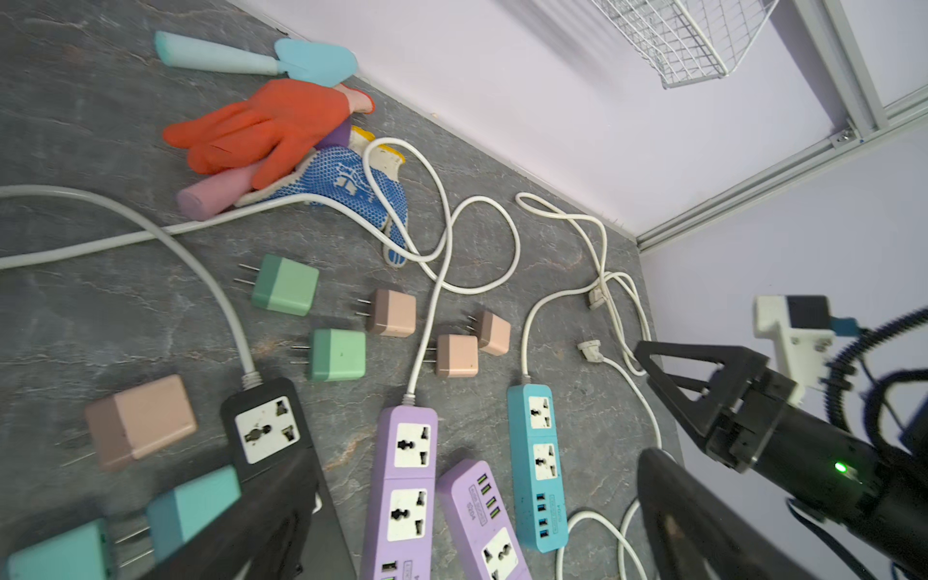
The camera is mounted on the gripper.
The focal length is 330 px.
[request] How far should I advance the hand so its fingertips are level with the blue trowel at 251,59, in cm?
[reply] I'd say 35.5 centimeters.
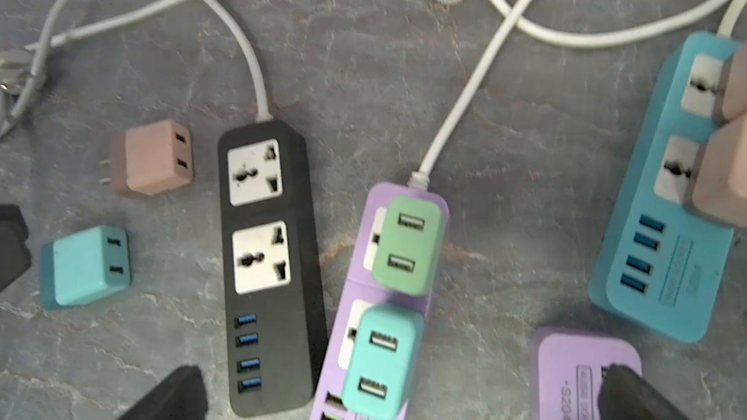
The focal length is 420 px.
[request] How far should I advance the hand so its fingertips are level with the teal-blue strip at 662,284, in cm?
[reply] I'd say 9.8 centimeters.
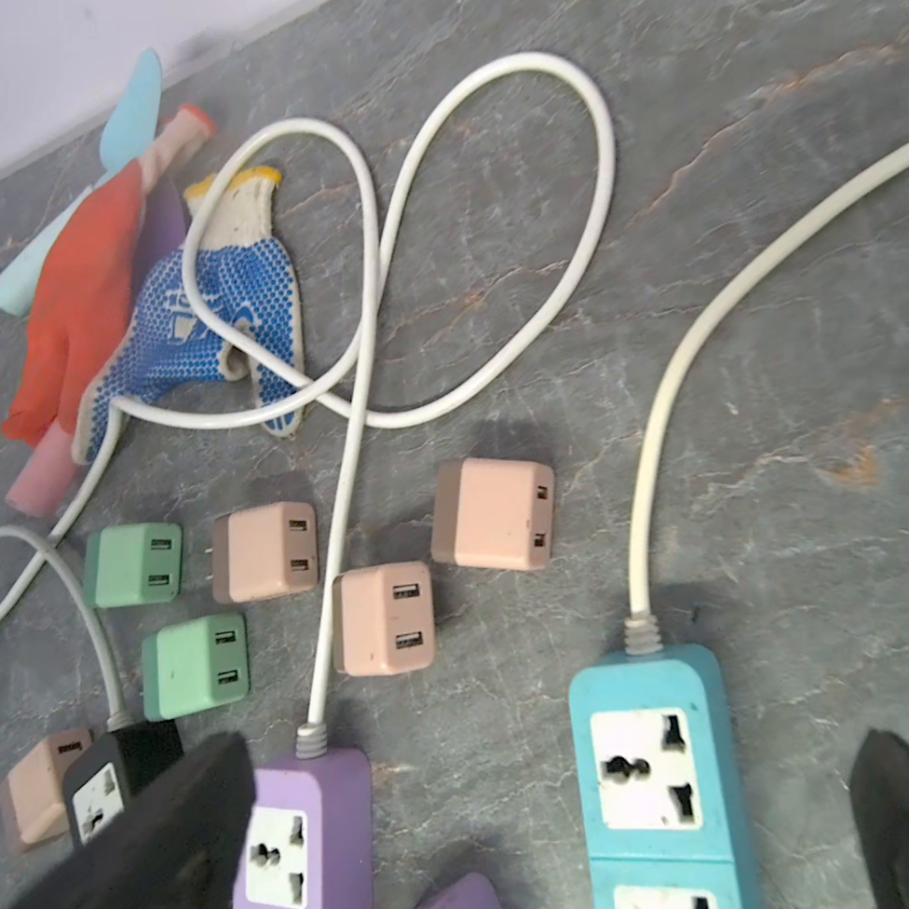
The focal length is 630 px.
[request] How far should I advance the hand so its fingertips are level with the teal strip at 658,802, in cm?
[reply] I'd say 6.7 centimeters.
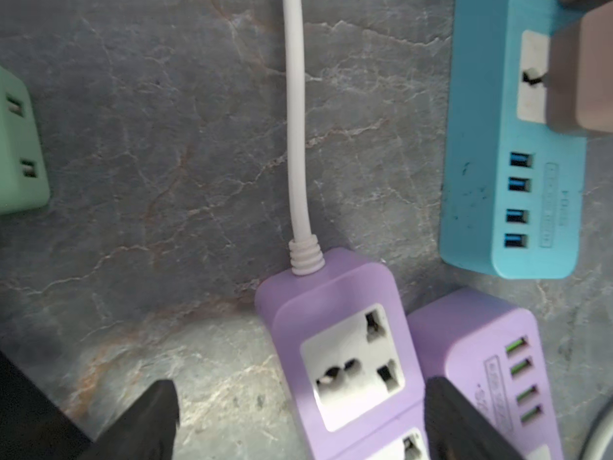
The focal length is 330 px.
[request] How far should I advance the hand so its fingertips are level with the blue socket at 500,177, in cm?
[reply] I'd say 6.3 centimeters.
